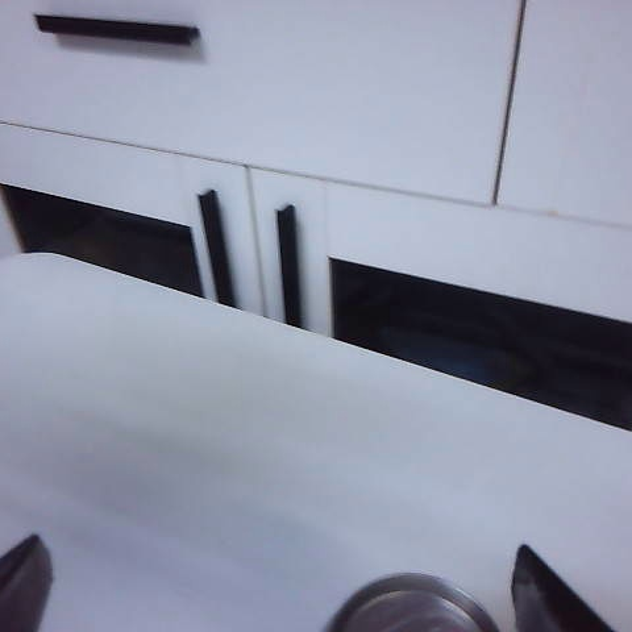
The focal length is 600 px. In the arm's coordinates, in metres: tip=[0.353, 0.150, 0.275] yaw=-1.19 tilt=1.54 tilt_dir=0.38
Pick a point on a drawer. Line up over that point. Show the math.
Drawer: at (381, 92)
Spot straight below the gripper: below the picture
Error right in the picture: about 0.032 m
Error up in the picture: about 0.359 m
Picture right, in the arm's axes = (cos(yaw), sin(yaw)) = (cos(-1.19), sin(-1.19)) = (0.372, -0.928)
Picture up, in the arm's axes = (-sin(yaw), cos(yaw)) = (0.928, 0.372)
Move = error right * picture right + error up * picture up = 0.032 * (0.372, -0.928) + 0.359 * (0.928, 0.372) = (0.345, 0.104) m
New position = tip + move = (0.353, 0.150) + (0.345, 0.104) = (0.698, 0.254) m
Length of the move = sqrt(0.345^2 + 0.104^2) = 0.360 m
Lined up to begin with (within 0.02 m)? 0.360 >= 0.02, so no
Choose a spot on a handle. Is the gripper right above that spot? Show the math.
Handle: at (170, 33)
Spot straight below the gripper: below the picture
Error right in the picture: about -0.116 m
Error up in the picture: about 0.408 m
Picture right, in the arm's axes = (cos(yaw), sin(yaw)) = (cos(-1.19), sin(-1.19)) = (0.372, -0.928)
Picture up, in the arm's axes = (-sin(yaw), cos(yaw)) = (0.928, 0.372)
Move = error right * picture right + error up * picture up = -0.116 * (0.372, -0.928) + 0.408 * (0.928, 0.372) = (0.335, 0.259) m
New position = tip + move = (0.353, 0.150) + (0.335, 0.259) = (0.688, 0.409) m
Length of the move = sqrt(0.335^2 + 0.259^2) = 0.423 m
Lined up (within 0.02 m)? 0.423 >= 0.02, so no
